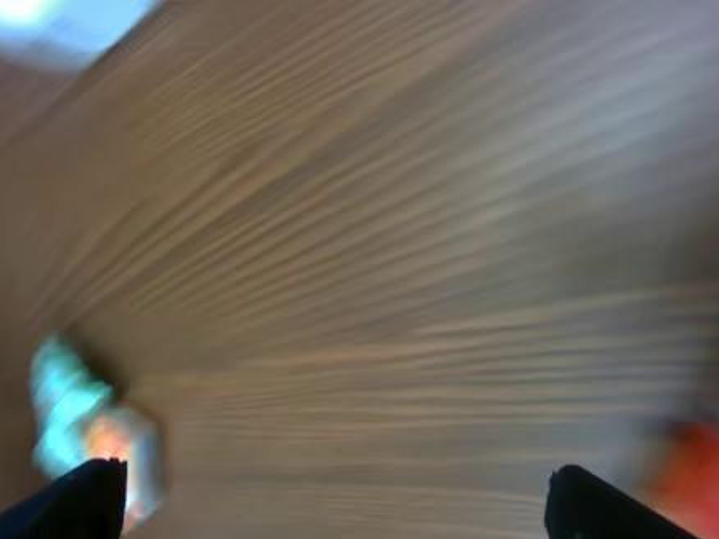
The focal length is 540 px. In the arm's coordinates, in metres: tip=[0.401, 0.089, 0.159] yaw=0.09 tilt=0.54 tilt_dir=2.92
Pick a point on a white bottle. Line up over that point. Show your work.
White bottle: pixel (46, 33)
Going straight down, the gripper lands at: (530, 286)
Error right in the image ≈ -0.267 m
Error up in the image ≈ 0.122 m
Image right, in the arm's axes = (cos(yaw), sin(yaw)) = (cos(0.09), sin(0.09)) = (0.996, 0.090)
Image up, in the arm's axes = (-sin(yaw), cos(yaw)) = (-0.090, 0.996)
Move = error right × image right + error up × image up = -0.267 × (0.996, 0.090) + 0.122 × (-0.090, 0.996) = (-0.277, 0.097) m
Goal = tip + move = (0.401, 0.089) + (-0.277, 0.097) = (0.124, 0.186) m
Distance to move = √((-0.277)² + 0.097²) = 0.293 m
Lined up before the move (within 0.02 m)? 0.293 ≥ 0.02, so no
